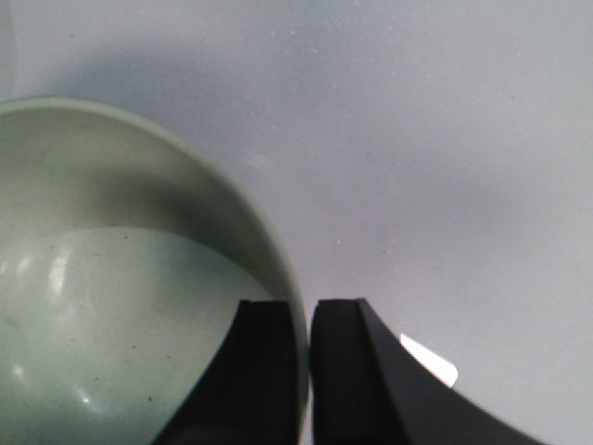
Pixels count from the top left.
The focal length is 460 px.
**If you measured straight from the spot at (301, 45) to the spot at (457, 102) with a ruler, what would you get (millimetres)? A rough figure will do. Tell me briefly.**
Somewhere around 61 mm.

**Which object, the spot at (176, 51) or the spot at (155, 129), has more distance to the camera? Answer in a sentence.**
It's the spot at (176, 51).

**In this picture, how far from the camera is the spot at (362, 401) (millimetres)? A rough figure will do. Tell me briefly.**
Around 79 mm.

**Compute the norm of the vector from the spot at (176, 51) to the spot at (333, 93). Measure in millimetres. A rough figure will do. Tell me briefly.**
approx 63 mm

